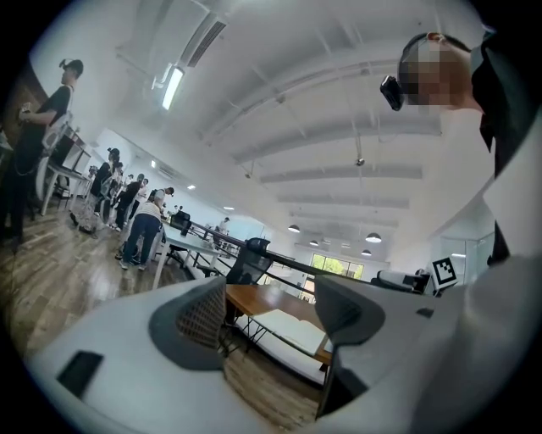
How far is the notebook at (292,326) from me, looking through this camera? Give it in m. 0.46
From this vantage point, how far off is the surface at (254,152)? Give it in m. 3.69
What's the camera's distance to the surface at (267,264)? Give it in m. 1.19
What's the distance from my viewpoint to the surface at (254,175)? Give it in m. 5.00
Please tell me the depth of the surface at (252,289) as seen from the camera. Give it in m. 0.85
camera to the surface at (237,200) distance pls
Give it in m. 4.70
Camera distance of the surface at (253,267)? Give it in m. 1.23
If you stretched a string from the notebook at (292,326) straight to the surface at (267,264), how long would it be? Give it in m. 0.74
